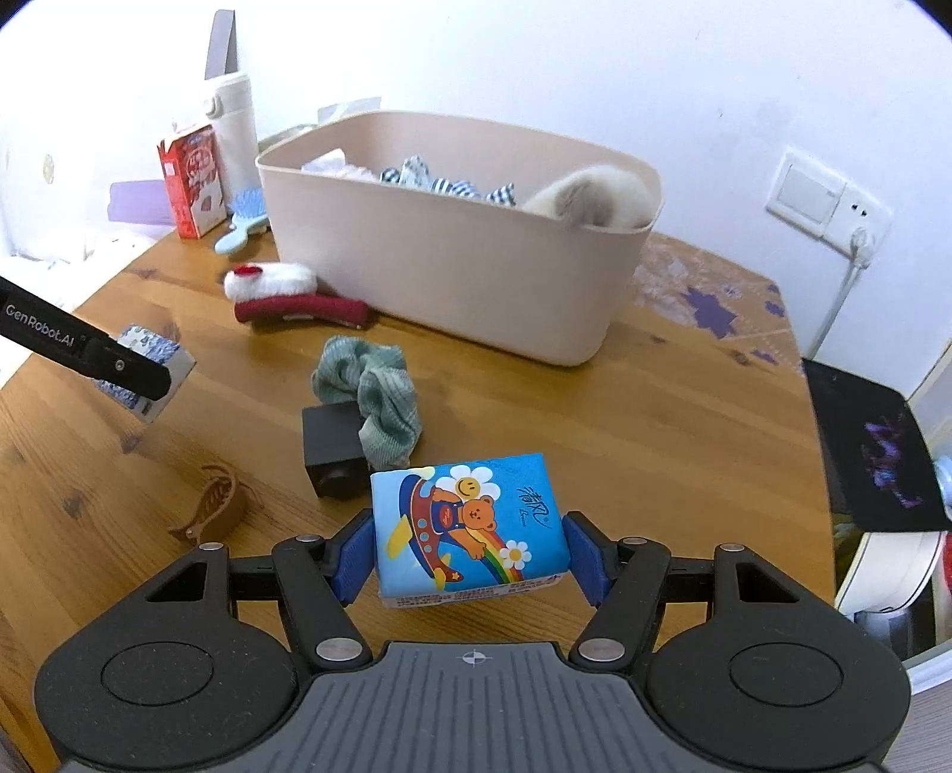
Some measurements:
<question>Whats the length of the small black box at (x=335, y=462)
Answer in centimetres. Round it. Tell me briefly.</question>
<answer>Looks like 5cm.</answer>
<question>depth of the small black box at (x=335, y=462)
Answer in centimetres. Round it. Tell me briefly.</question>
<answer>Maybe 21cm.</answer>
